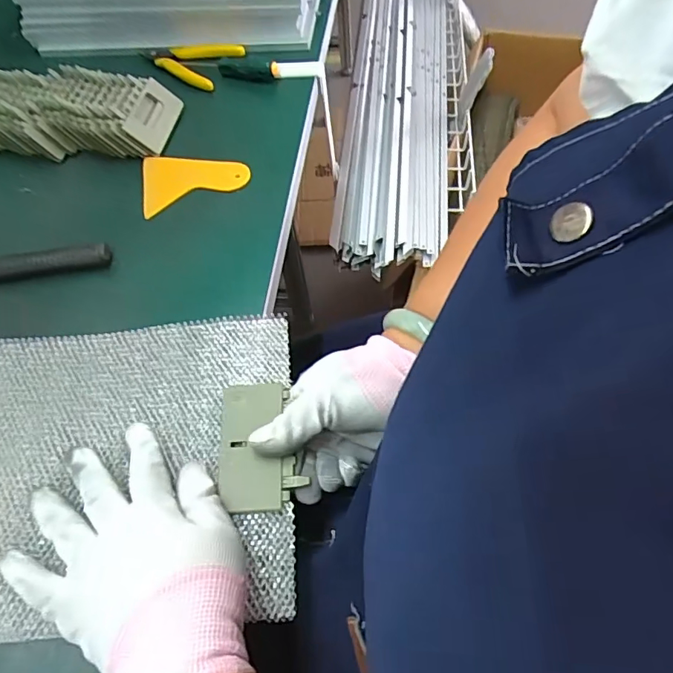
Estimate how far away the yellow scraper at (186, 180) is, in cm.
48.3
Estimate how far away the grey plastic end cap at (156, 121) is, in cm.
50.9
